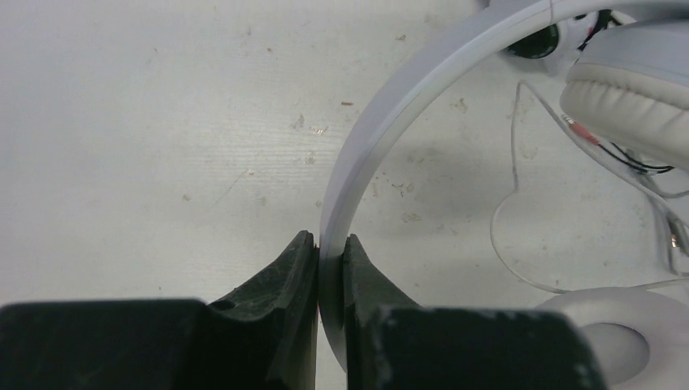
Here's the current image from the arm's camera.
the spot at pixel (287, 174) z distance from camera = 37 centimeters
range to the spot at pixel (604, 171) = 40 centimeters
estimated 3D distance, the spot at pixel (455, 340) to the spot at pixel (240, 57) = 39 centimeters
